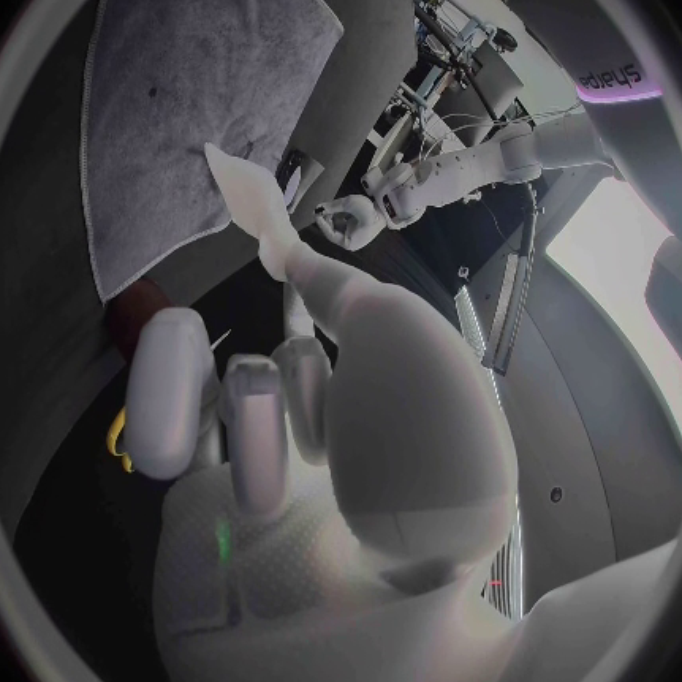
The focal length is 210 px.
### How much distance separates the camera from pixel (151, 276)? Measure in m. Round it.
about 0.21 metres

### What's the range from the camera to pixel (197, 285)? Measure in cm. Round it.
about 34 centimetres

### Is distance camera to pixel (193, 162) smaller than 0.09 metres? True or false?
false

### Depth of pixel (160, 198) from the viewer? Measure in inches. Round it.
about 6 inches

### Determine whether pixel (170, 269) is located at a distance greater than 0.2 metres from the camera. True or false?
true

